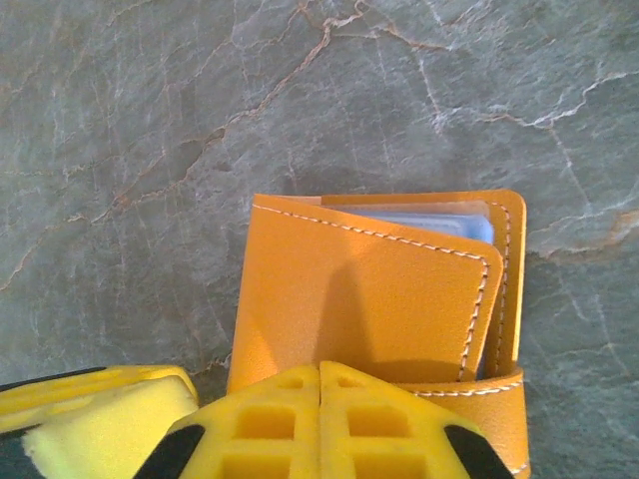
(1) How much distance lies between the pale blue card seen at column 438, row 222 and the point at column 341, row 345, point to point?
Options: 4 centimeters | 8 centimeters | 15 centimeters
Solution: 4 centimeters
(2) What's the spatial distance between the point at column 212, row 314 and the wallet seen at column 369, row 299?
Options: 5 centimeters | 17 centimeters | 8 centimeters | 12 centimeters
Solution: 8 centimeters
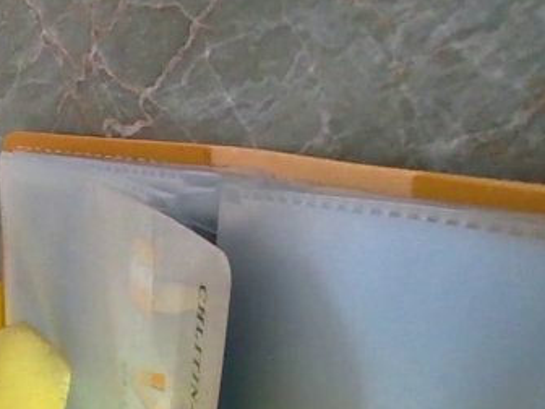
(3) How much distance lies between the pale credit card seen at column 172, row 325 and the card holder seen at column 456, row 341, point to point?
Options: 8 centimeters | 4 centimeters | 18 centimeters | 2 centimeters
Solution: 4 centimeters
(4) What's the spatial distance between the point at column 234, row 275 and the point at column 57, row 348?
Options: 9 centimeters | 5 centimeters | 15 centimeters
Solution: 5 centimeters
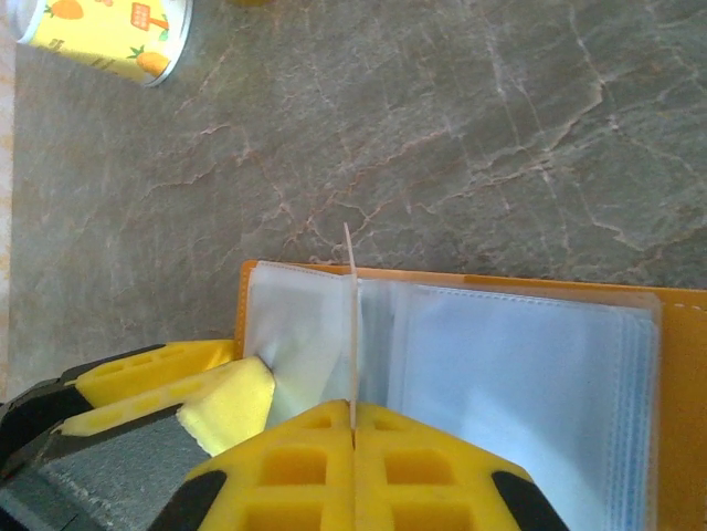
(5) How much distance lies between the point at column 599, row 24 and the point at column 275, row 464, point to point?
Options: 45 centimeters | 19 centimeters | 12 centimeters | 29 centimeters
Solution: 12 centimeters
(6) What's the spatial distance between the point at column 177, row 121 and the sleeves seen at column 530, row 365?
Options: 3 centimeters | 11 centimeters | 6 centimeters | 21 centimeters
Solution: 21 centimeters
